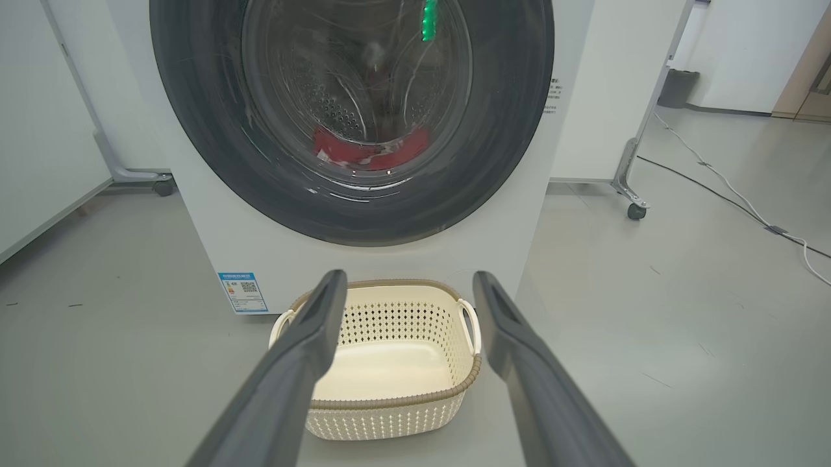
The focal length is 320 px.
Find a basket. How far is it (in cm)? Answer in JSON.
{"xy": [393, 384], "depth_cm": 53.0}
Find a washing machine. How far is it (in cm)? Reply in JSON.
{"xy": [356, 115], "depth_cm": 48.4}
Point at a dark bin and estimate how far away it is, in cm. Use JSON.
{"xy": [679, 83], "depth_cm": 220.0}
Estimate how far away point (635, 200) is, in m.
1.023
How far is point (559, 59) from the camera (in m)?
0.385
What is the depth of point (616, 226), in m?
0.992
